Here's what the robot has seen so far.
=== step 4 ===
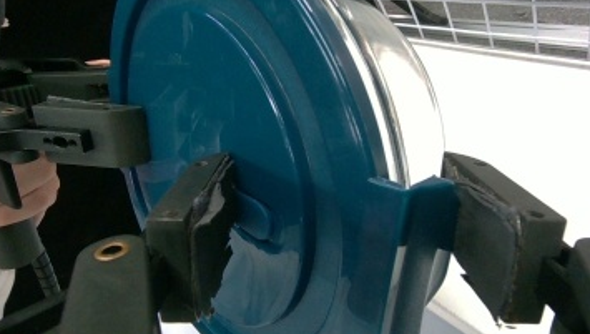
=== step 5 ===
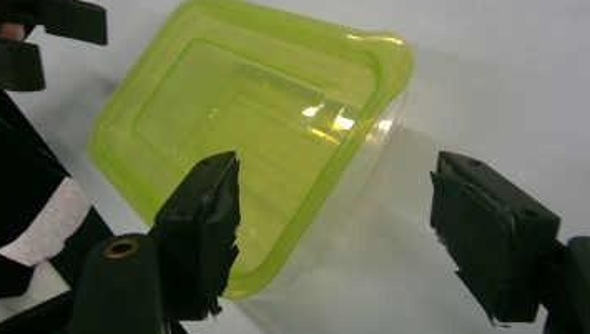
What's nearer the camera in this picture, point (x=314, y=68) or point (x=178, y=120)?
point (x=314, y=68)

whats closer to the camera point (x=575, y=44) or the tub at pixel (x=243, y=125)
point (x=575, y=44)

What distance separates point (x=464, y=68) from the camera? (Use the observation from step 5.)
0.166m

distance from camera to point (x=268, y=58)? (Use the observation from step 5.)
0.224m

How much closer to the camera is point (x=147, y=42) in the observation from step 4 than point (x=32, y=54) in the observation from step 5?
0.037m

